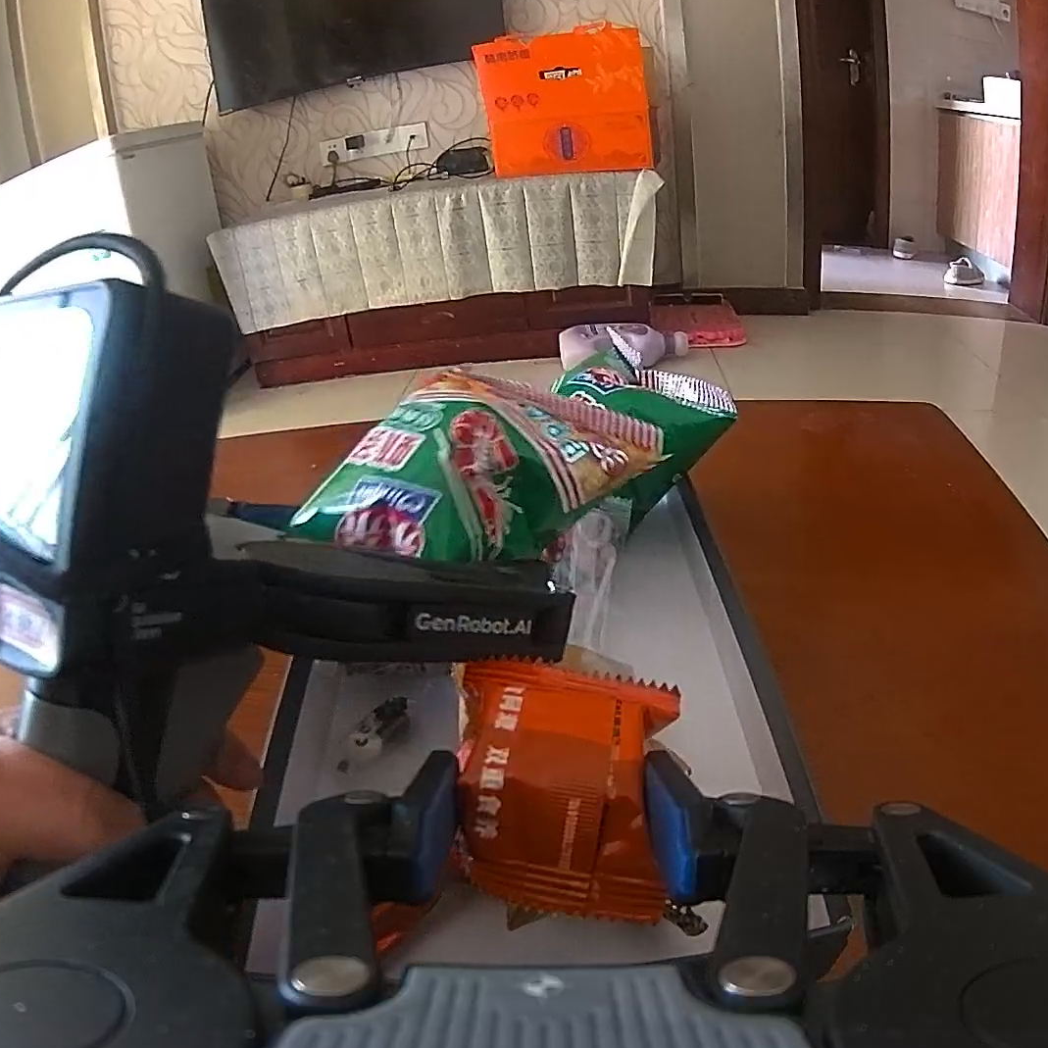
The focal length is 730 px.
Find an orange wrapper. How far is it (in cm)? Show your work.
Pixel: (553, 740)
Endpoints: (556, 912), (572, 671)
Apparent size = sqrt((572 - 556)^2 + (912 - 671)^2) = 242 px
Real size: about 4.7 cm
Distance = focal length * real size / apparent size = 730 * 4.7 / 242 = 14.2 cm
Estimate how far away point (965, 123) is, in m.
2.235
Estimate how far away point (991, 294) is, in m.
2.260
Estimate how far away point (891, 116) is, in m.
2.501
